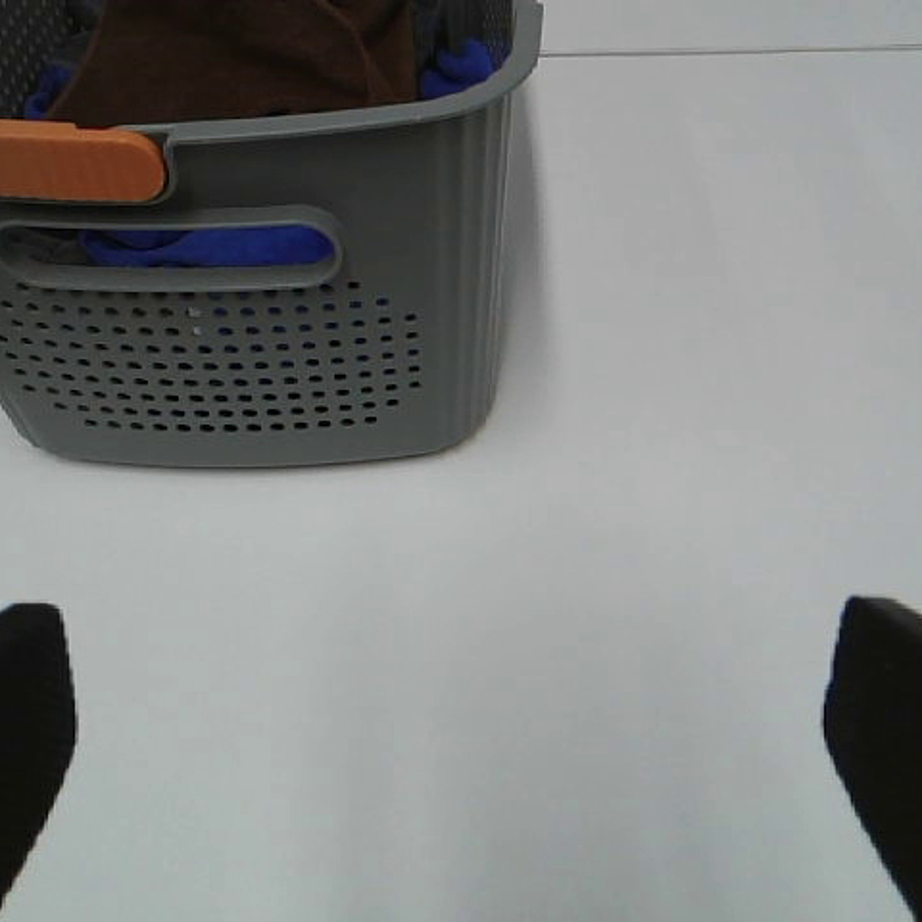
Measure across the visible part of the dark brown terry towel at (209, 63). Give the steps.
Real size ~ 17.9 cm
Opposite edges: (85, 63), (415, 63)
Size in the image = 415 - 85 = 330 px
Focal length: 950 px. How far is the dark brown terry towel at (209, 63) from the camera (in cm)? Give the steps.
Depth = focal length * real size / size in the image = 950 * 17.9 / 330 = 51.5 cm
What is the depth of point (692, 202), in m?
0.572
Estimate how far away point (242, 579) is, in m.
0.409
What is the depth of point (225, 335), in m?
0.371
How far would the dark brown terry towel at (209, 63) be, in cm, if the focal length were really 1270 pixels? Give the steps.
Depth = focal length * real size / size in the image = 1270 * 17.9 / 330 = 68.9 cm
